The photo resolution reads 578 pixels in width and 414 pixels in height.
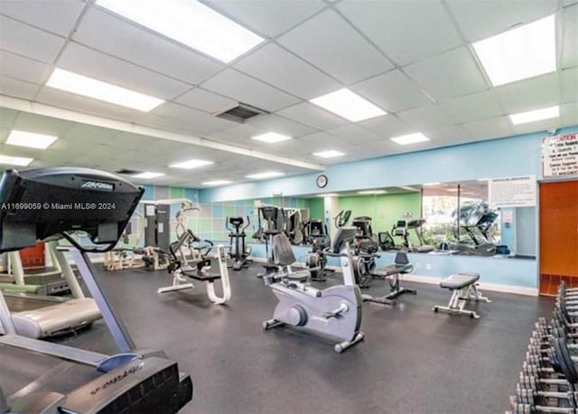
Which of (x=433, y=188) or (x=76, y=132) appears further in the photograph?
(x=433, y=188)

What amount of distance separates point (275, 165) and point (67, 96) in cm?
449

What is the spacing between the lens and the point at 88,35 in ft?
7.79

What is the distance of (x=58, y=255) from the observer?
163 inches

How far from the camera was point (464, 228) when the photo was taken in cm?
616

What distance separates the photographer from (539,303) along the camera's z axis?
4.51m

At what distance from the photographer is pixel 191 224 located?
37.4ft

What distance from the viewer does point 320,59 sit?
9.05ft

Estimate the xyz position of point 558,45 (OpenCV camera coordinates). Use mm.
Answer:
(2202, -1320, 2564)

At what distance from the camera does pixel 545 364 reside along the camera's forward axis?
2.04 meters

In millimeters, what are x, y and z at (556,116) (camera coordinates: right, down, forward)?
(3632, -1225, 4258)

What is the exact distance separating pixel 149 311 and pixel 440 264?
5102 mm

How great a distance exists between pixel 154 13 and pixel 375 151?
4.88 m

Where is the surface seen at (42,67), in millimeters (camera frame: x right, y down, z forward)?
(-2232, -1270, 2848)

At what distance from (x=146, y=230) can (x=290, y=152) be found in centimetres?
495

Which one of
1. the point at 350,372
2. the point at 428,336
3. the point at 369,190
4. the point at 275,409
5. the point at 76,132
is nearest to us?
the point at 275,409

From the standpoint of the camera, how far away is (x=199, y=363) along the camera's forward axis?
9.01 feet

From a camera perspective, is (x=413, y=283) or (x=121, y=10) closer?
(x=121, y=10)

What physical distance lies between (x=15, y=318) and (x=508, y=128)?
6705 mm

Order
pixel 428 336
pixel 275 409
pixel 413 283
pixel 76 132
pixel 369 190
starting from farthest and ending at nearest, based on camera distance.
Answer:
pixel 369 190 > pixel 413 283 > pixel 76 132 > pixel 428 336 > pixel 275 409

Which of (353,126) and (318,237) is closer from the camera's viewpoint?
(353,126)

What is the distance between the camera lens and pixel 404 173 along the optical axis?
6.46m

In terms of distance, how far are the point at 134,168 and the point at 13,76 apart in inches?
179
